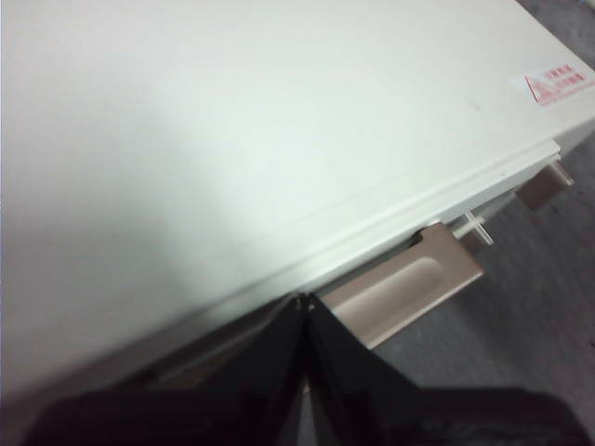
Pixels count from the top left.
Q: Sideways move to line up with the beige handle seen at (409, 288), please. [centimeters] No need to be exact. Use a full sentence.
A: The lateral shift required before the jaws line up with the beige handle seen at (409, 288) is 4 cm right.
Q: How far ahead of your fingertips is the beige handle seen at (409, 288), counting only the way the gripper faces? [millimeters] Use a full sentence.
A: To be level with the beige handle seen at (409, 288), the gripper must still advance 29 mm.
